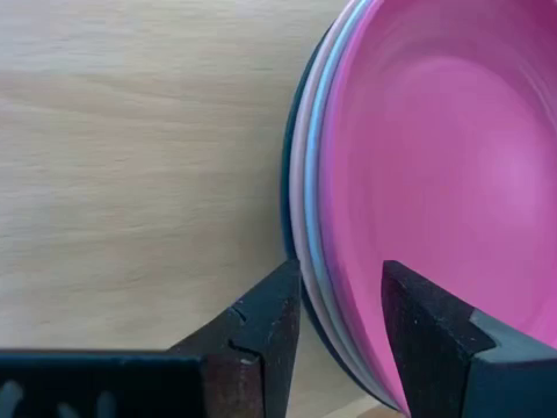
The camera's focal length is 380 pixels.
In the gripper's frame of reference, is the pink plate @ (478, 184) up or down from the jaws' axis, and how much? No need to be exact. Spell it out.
up five millimetres

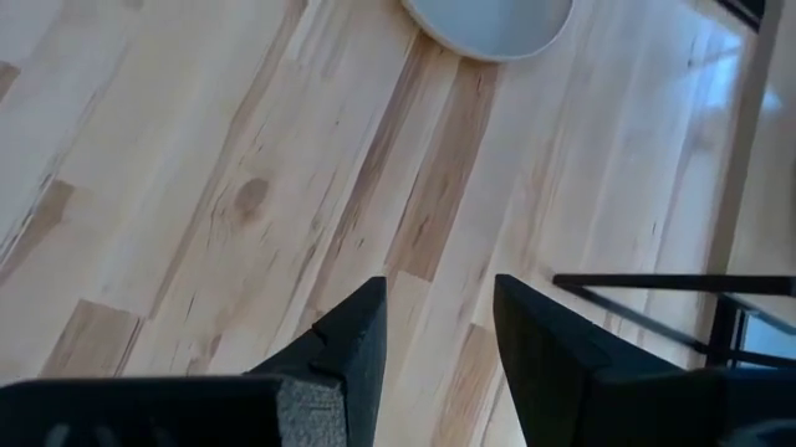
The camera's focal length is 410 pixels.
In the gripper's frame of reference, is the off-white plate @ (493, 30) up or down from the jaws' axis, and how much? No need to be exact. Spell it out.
up ninety-two millimetres

